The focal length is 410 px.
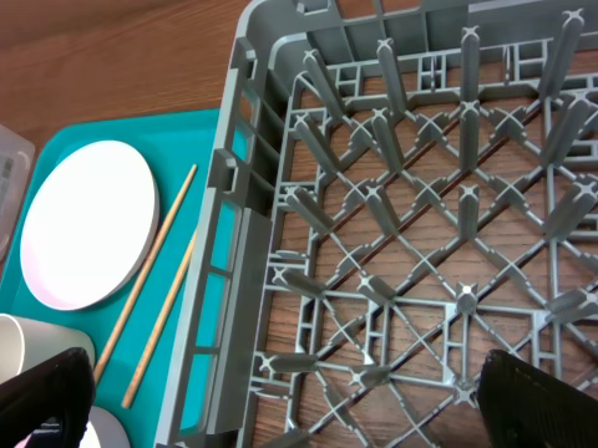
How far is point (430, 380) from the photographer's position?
271mm

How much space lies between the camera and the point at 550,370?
25.1cm

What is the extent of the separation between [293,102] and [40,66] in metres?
0.46

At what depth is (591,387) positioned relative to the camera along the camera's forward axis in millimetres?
243

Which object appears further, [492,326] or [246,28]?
[246,28]

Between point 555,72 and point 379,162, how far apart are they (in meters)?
0.13

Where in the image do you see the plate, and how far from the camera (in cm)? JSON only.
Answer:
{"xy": [89, 224], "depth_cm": 44.2}

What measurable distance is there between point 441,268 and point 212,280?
0.640ft

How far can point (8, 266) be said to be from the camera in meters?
0.45

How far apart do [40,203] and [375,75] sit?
0.40 m

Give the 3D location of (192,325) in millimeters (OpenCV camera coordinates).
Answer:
(-66, 63, 249)

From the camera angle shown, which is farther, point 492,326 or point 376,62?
point 376,62

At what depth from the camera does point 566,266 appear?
26.6 centimetres

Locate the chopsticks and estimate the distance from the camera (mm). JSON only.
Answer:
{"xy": [148, 261], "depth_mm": 393}

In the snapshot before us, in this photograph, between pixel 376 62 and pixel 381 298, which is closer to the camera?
pixel 381 298

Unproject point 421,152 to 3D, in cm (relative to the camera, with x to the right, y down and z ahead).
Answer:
(9.8, -5.7, 32.6)

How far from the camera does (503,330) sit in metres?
0.27

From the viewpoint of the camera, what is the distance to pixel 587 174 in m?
0.28

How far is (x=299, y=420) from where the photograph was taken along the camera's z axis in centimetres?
30.1
